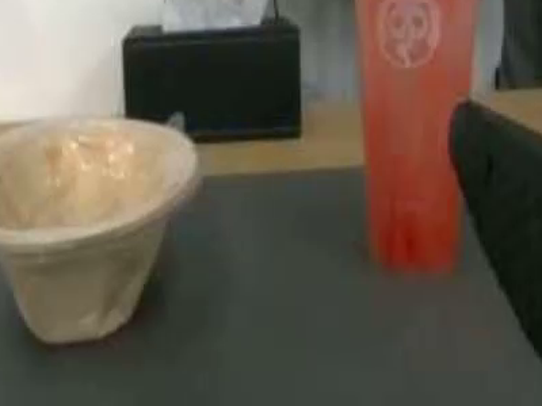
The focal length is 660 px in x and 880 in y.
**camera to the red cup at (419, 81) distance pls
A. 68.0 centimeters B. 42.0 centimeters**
B.

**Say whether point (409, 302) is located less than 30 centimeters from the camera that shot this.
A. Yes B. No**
B.

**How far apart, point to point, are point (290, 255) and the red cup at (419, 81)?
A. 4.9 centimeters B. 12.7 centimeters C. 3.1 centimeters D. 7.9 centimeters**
B.

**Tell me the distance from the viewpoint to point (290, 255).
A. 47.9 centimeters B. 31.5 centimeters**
A.

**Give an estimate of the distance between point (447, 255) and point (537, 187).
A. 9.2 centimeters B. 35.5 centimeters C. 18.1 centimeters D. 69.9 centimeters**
B.

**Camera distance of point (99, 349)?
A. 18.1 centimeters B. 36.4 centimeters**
B.

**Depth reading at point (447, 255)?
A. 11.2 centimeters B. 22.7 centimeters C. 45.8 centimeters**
C.

